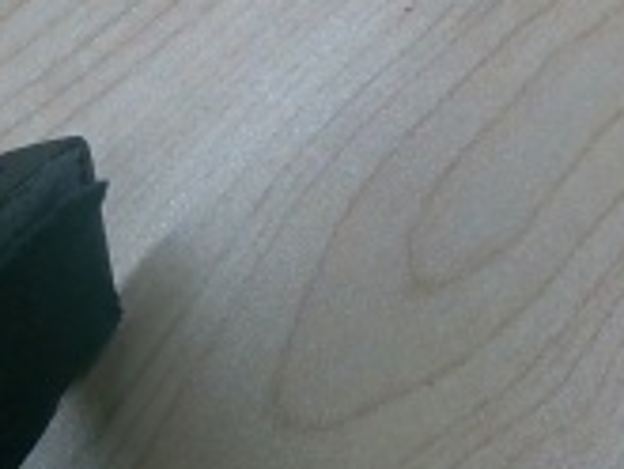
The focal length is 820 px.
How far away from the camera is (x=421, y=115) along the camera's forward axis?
103mm

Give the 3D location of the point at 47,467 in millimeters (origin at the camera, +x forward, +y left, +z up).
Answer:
(96, 28, -25)

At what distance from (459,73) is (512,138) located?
0.011 m

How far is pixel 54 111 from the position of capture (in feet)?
0.366

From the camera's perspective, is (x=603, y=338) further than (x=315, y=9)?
No

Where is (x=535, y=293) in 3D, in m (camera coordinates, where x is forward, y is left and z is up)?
(0.094, -0.026, -0.007)

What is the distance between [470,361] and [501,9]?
0.047 meters

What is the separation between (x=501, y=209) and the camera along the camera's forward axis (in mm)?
98

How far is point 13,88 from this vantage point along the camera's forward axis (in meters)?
0.114

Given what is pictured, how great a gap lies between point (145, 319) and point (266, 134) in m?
0.027

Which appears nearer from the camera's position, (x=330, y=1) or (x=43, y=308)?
(x=43, y=308)

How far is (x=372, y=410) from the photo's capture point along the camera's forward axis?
9.2 centimetres

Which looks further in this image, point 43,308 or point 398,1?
point 398,1

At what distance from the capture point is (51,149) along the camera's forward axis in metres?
0.085

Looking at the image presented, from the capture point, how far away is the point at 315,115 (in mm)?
106

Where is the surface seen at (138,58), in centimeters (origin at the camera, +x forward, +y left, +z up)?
(11.2, 2.2, 2.3)

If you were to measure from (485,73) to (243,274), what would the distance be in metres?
0.040

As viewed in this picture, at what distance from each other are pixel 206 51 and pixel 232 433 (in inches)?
1.94

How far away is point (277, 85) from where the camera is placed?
10.8 cm

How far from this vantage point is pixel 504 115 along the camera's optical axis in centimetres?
10.2
